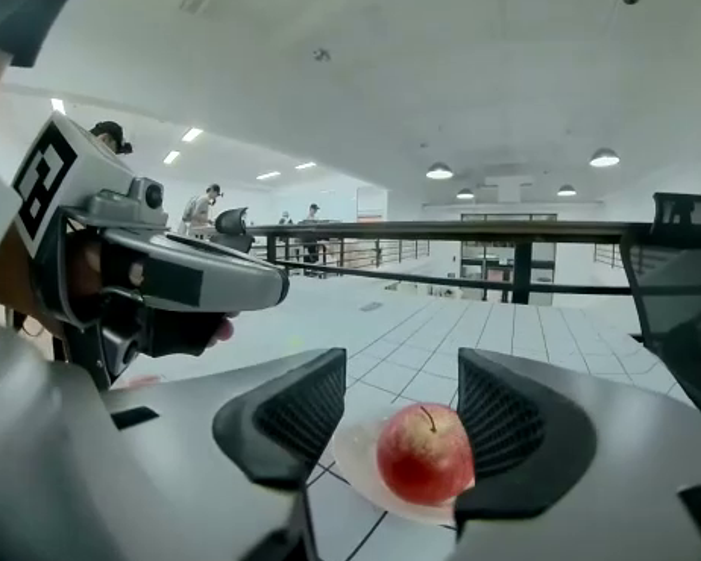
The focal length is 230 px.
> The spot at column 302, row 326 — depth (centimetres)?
55.2 cm
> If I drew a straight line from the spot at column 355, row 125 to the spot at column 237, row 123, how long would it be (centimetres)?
209.4 cm
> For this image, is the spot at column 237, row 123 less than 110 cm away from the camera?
nope
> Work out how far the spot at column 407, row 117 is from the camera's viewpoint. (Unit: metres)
3.619 m
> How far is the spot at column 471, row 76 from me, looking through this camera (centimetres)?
224.4 cm
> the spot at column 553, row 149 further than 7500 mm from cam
nope
